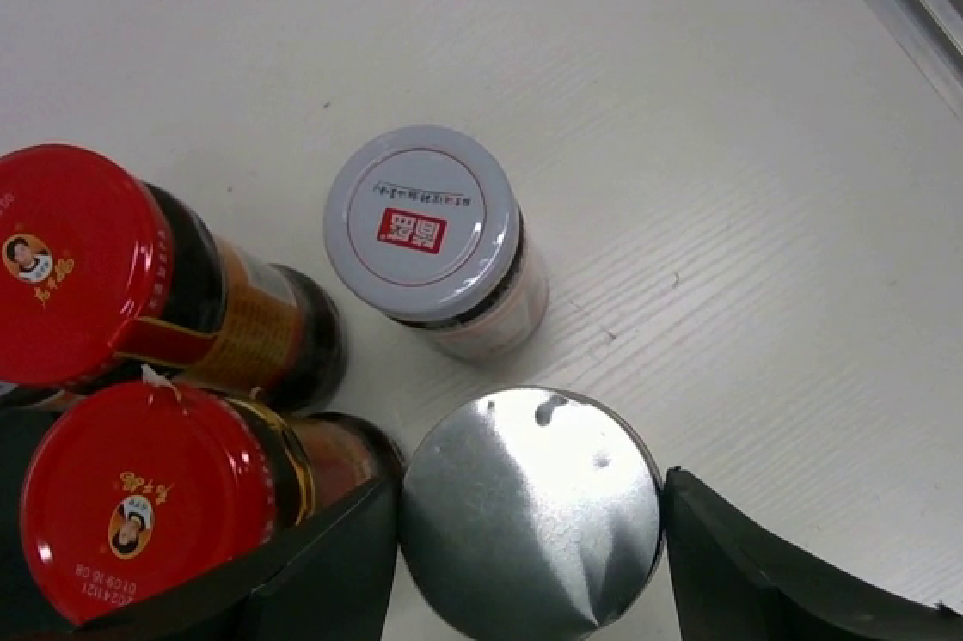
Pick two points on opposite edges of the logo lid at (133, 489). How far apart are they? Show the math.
Actual size ≈ 6.4 cm
Edges: (22, 537), (255, 439)
Size in the image = sqrt((255 - 22)^2 + (537 - 439)^2) = 253 px
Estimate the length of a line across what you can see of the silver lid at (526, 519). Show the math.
Actual size ≈ 5.5 cm
Edges: (399, 519), (659, 519)
Size in the image = 659 - 399 = 260 px
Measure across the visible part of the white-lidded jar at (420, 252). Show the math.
Actual size ≈ 5.8 cm
Edges: (344, 282), (519, 214)
Size in the image = sqrt((519 - 344)^2 + (282 - 214)^2) = 188 px
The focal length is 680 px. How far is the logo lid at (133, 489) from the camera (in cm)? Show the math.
Distance from the camera = focal length * actual size / size in the image = 680 * 6.4 / 253 = 17.2 cm
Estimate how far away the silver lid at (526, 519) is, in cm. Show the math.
Distance from the camera = focal length * actual size / size in the image = 680 * 5.5 / 260 = 14.4 cm
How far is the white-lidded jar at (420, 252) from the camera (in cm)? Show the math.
Distance from the camera = focal length * actual size / size in the image = 680 * 5.8 / 188 = 21.0 cm
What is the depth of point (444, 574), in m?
0.143
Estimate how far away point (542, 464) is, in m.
0.144
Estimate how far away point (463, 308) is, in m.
0.214
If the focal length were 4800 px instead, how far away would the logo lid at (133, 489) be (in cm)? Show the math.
Distance from the camera = focal length * actual size / size in the image = 4800 * 6.4 / 253 = 121.4 cm
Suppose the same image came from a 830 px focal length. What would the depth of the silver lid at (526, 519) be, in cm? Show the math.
Distance from the camera = focal length * actual size / size in the image = 830 * 5.5 / 260 = 17.6 cm
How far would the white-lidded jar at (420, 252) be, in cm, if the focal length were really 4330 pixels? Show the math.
Distance from the camera = focal length * actual size / size in the image = 4330 * 5.8 / 188 = 133.6 cm
